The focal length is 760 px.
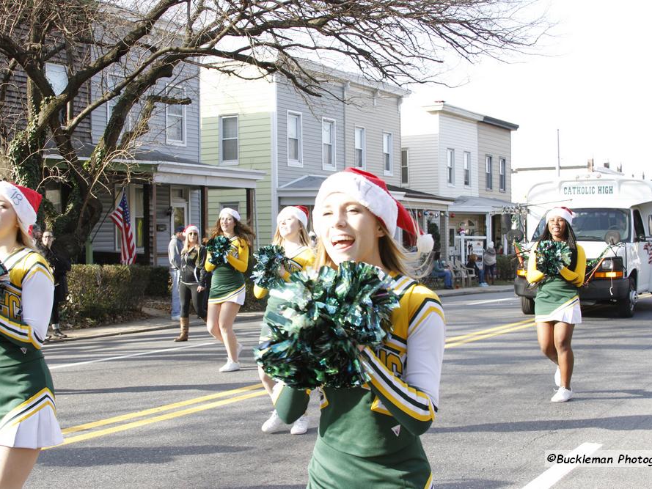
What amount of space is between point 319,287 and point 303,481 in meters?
3.52

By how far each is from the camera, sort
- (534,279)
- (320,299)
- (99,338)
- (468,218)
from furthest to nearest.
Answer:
(468,218) → (99,338) → (534,279) → (320,299)

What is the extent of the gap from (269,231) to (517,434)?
2145cm

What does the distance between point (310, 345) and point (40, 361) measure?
2211mm

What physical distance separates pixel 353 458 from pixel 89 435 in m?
4.69

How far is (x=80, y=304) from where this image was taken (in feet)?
48.6

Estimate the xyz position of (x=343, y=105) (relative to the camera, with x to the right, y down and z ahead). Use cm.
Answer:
(69, -541, 2978)

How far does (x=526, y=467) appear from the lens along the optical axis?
5564 millimetres

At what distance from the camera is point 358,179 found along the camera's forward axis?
251 centimetres

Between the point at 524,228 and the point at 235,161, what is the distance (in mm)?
13322

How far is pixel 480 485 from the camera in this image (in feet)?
16.9

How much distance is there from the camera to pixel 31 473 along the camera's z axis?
17.7ft

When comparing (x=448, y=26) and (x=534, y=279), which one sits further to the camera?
(x=448, y=26)

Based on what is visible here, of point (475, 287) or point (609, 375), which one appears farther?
point (475, 287)

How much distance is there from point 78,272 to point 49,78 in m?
7.83

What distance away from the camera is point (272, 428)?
6.52 metres

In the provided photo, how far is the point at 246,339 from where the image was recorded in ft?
41.5

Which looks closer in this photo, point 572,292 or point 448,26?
point 572,292

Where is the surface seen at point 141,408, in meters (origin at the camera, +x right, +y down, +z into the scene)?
(-1.82, 1.62, 7.52)

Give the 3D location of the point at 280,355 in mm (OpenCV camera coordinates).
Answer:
(-121, 295, 2030)

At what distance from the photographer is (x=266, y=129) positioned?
26994mm

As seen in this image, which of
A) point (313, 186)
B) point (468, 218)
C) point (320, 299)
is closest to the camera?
point (320, 299)

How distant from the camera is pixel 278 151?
88.4 feet
